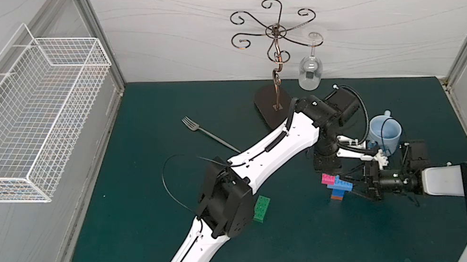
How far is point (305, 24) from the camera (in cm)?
91.2
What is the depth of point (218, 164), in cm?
58.9
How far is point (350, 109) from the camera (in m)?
0.760
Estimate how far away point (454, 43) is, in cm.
116.3
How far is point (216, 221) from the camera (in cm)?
60.7
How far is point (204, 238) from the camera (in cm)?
61.4
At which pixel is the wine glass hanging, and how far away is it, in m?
(311, 71), 1.003 m
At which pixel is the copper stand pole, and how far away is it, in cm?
(276, 33), 91.6 cm
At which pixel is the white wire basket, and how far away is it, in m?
(15, 132), 0.699 m
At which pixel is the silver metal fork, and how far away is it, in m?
(190, 124), 1.133 m
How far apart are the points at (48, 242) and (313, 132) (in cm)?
72.5
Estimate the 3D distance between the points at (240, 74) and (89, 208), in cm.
63.9
